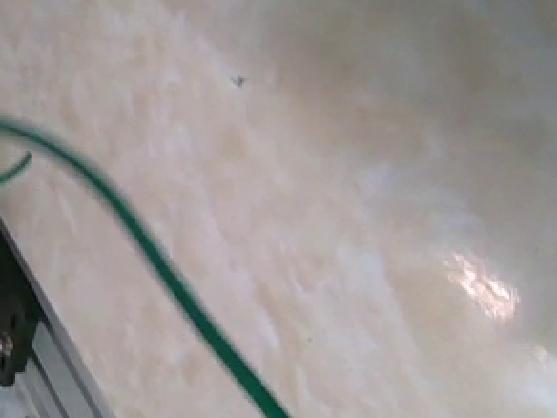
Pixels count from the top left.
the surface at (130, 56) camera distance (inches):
12.5
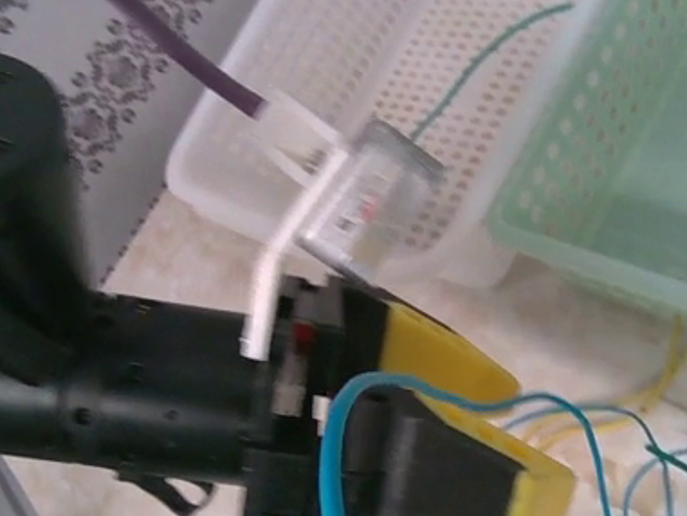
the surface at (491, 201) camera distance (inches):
13.2
